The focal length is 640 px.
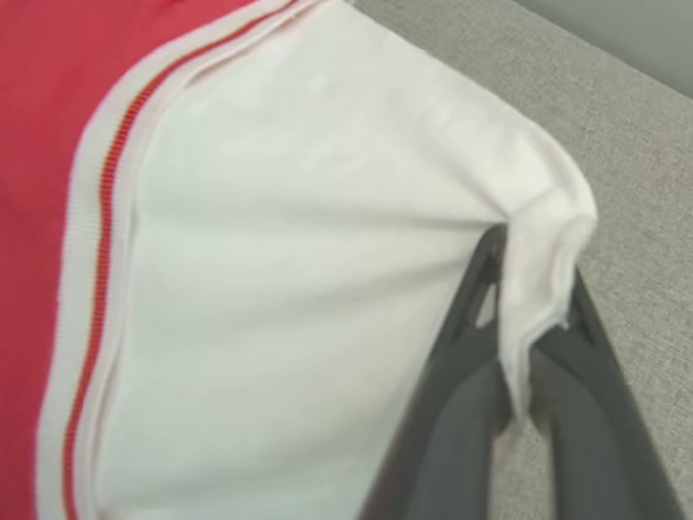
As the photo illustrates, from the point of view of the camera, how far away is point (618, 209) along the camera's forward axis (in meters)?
0.27

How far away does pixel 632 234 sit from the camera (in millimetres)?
266

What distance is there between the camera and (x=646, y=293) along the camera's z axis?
0.841ft

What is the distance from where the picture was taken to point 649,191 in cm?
27.6

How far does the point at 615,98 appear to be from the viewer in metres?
0.30

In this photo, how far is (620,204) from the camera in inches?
10.71

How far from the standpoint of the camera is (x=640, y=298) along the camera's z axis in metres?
0.26
